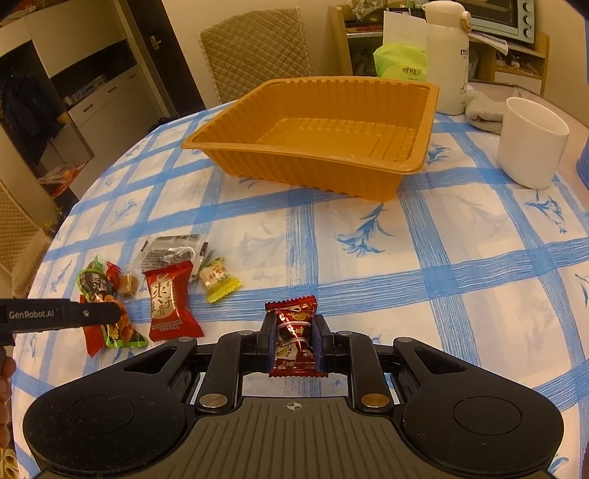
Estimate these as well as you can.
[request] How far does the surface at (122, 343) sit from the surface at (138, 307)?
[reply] approximately 1.9 inches
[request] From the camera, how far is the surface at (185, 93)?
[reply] approximately 103.5 inches
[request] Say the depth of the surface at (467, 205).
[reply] approximately 9.1 inches
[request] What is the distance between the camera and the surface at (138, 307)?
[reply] approximately 9.7 inches
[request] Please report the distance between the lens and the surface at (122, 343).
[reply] approximately 8.1 inches
